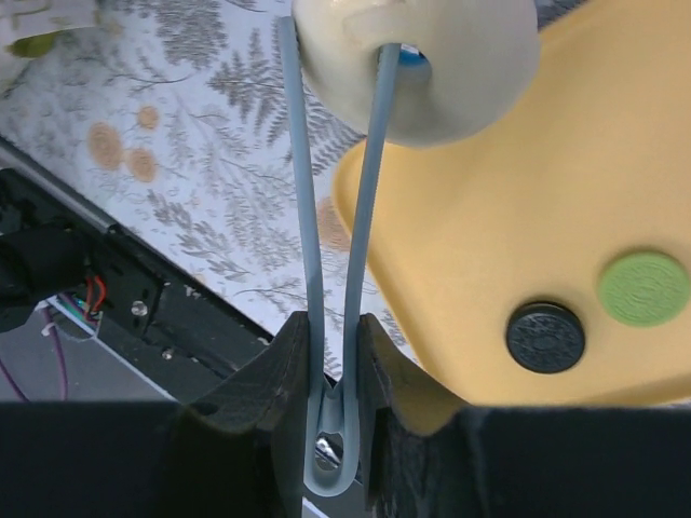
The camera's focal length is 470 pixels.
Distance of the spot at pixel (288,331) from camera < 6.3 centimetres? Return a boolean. false
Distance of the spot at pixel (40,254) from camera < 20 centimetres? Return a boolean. false
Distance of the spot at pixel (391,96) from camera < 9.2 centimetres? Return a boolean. false
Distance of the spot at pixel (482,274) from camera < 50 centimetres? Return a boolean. true
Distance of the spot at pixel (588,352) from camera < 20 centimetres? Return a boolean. false
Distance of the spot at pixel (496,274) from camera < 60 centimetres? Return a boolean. true
